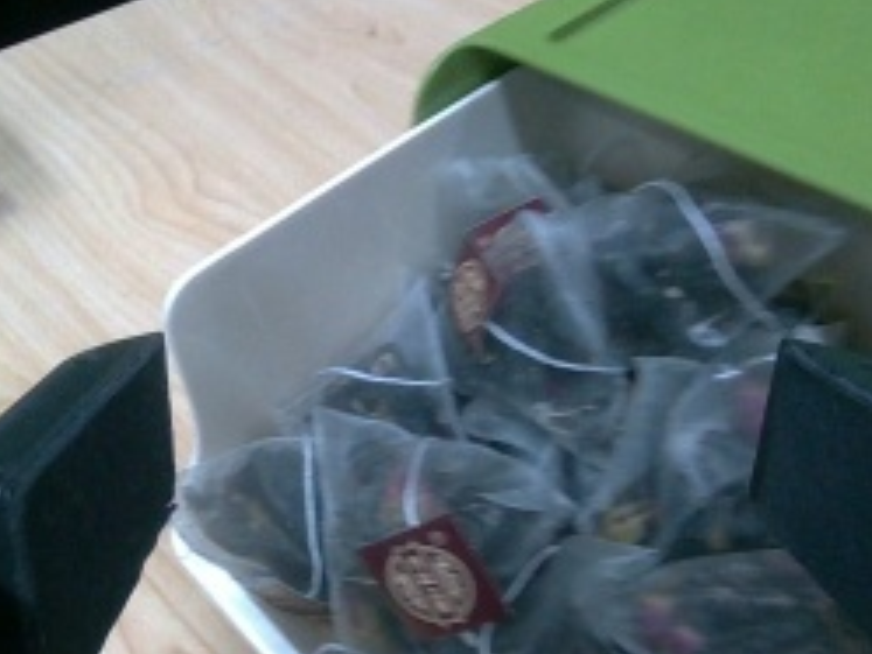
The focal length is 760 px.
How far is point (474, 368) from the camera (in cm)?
16.9
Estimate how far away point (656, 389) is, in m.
0.146
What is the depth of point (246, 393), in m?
0.170
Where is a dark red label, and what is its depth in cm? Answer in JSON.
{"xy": [428, 568], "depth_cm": 12.6}
